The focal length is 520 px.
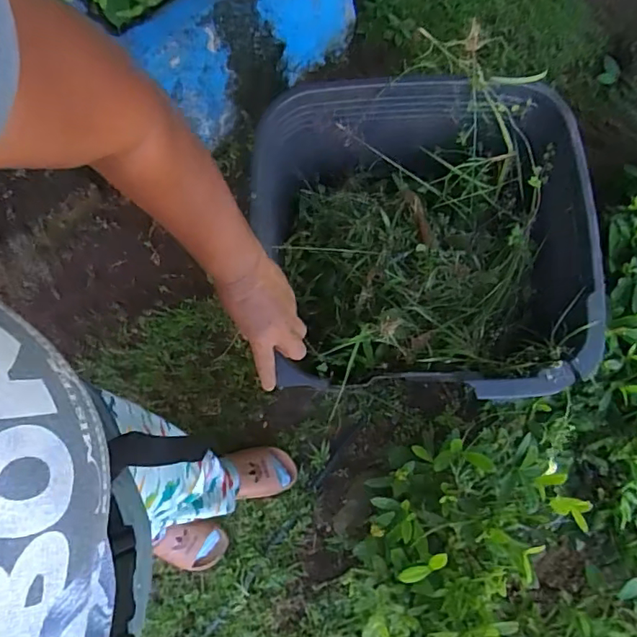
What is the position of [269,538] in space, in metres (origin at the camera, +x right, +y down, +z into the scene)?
(-0.106, 0.474, 1.121)

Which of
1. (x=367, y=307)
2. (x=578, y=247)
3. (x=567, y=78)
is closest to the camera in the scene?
(x=578, y=247)

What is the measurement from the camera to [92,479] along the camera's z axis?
0.724 ft

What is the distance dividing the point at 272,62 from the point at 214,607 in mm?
1206

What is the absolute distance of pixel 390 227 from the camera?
79.7 cm

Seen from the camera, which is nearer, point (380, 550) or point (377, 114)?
point (377, 114)

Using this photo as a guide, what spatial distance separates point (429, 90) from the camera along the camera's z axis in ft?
2.250

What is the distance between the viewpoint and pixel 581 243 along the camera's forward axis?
66.9 cm

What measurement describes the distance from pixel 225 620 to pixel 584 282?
0.960 meters

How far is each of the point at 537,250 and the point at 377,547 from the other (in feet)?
1.789

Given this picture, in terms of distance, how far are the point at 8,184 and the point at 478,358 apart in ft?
3.835

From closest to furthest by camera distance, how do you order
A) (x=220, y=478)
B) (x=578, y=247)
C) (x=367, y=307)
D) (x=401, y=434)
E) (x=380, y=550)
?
(x=578, y=247) → (x=367, y=307) → (x=380, y=550) → (x=220, y=478) → (x=401, y=434)

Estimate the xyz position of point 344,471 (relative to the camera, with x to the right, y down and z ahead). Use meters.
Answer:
(0.058, 0.349, 1.186)

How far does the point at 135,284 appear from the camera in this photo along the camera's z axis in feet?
4.233

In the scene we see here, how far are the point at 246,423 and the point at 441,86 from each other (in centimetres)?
83.7

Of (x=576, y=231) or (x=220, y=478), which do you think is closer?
(x=576, y=231)

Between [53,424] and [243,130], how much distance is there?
1159 millimetres

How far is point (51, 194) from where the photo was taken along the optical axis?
4.127 feet

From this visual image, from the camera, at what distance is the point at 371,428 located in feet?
3.990

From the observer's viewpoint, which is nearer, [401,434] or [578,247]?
[578,247]

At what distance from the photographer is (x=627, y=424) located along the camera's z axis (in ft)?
3.339

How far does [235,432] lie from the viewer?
120.4 centimetres

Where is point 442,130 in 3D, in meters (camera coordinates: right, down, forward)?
(0.177, -0.269, 0.744)
